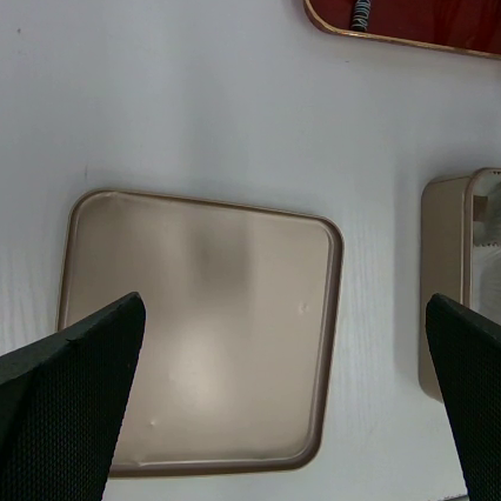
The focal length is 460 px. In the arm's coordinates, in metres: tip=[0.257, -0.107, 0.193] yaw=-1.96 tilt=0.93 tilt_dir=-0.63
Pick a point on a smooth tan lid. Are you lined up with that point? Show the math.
Smooth tan lid: at (235, 282)
Spot straight below the gripper: (209, 281)
Offset right in the image ≈ 0.018 m
Offset up in the image ≈ -0.001 m
Image right, in the arm's axes = (cos(yaw), sin(yaw)) = (cos(-1.96), sin(-1.96)) = (-0.379, -0.925)
Image up, in the arm's axes = (-sin(yaw), cos(yaw)) = (0.925, -0.379)
Move = offset right × image right + offset up × image up = 0.018 × (-0.379, -0.925) + (-0.001) × (0.925, -0.379) = (-0.008, -0.016) m
Goal = tip + move = (0.257, -0.107) + (-0.008, -0.016) = (0.249, -0.123) m
Length of the move = √((-0.008)² + (-0.016)²) = 0.018 m
Lined up (within 0.02 m)? 0.018 < 0.02, so yes
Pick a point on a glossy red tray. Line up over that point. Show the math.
Glossy red tray: at (471, 15)
Spot straight below the gripper: (209, 281)
Offset right in the image ≈ 0.211 m
Offset up in the image ≈ 0.215 m
Image right, in the arm's axes = (cos(yaw), sin(yaw)) = (cos(-1.96), sin(-1.96)) = (-0.379, -0.925)
Image up, in the arm's axes = (-sin(yaw), cos(yaw)) = (0.925, -0.379)
Move = offset right × image right + offset up × image up = 0.211 × (-0.379, -0.925) + 0.215 × (0.925, -0.379) = (0.119, -0.277) m
Goal = tip + move = (0.257, -0.107) + (0.119, -0.277) = (0.376, -0.384) m
Length of the move = √(0.119² + (-0.277)²) = 0.301 m
Lined up to begin with (within 0.02 m)? 0.301 ≥ 0.02, so no
